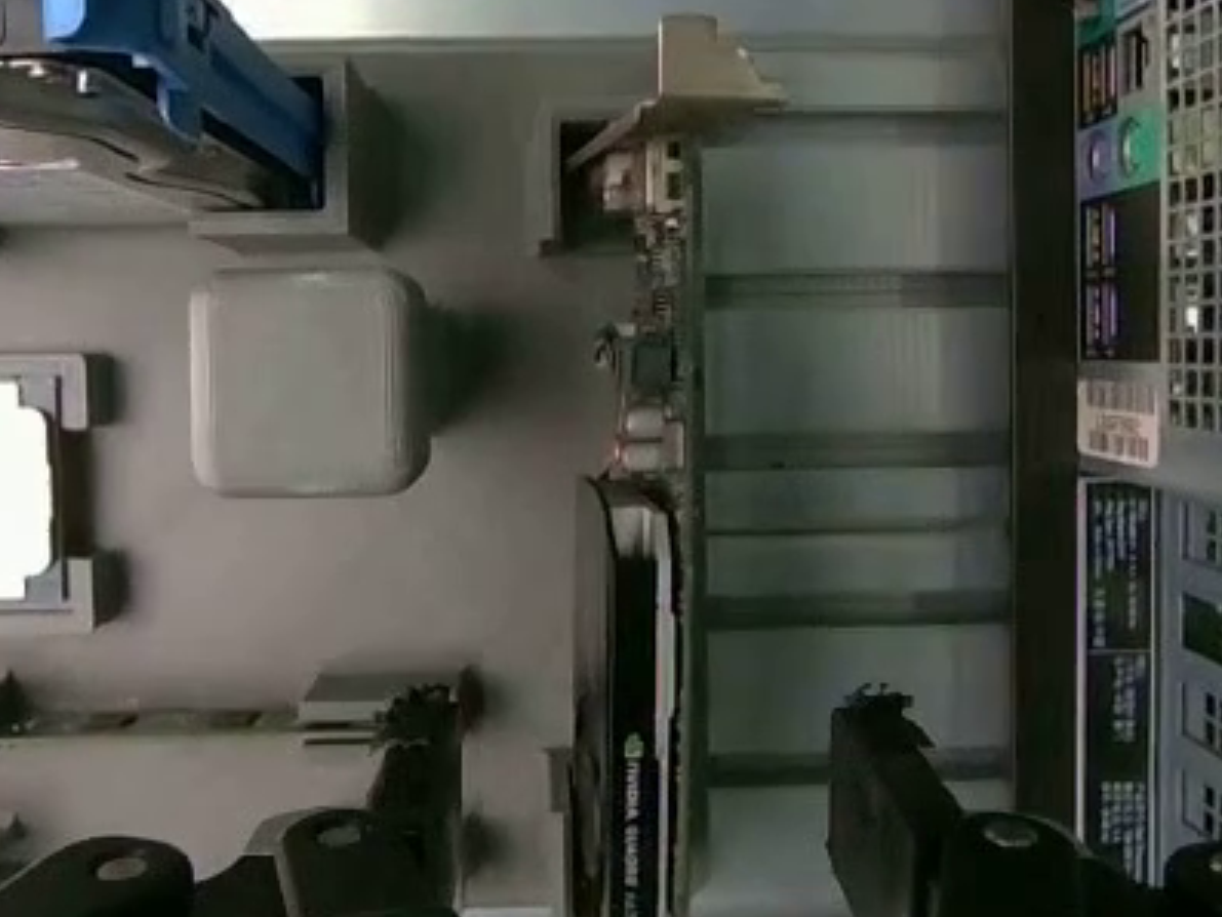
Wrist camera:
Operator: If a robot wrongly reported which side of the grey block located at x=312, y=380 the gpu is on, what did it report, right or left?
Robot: left
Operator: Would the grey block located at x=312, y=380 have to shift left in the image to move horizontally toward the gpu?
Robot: no
